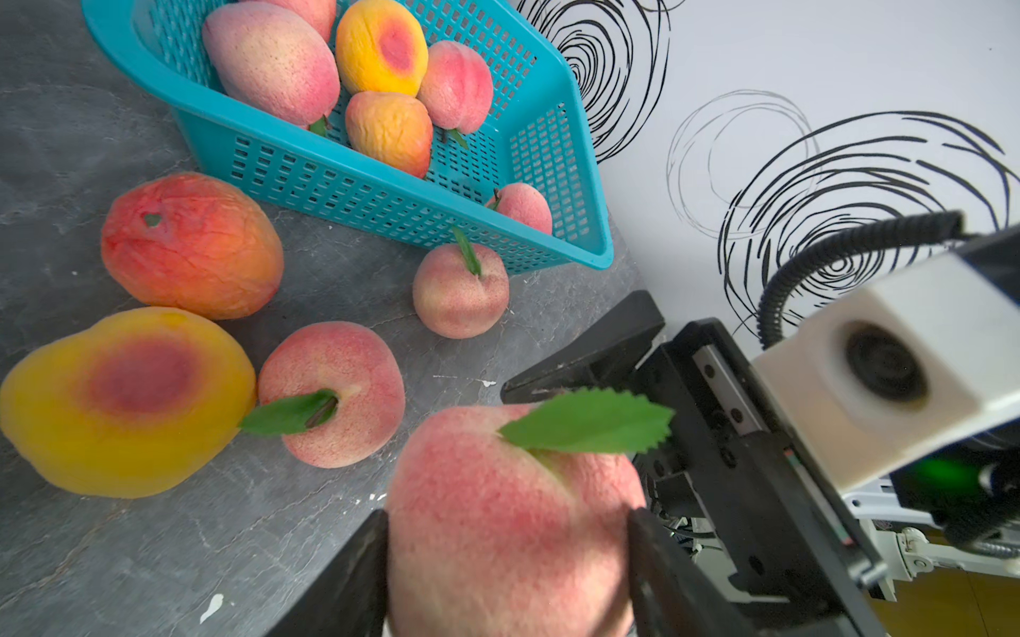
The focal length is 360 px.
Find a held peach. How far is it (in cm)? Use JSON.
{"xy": [507, 524], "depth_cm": 7.8}
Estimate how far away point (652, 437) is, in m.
0.076
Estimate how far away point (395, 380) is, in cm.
21.1
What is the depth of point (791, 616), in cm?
10.8
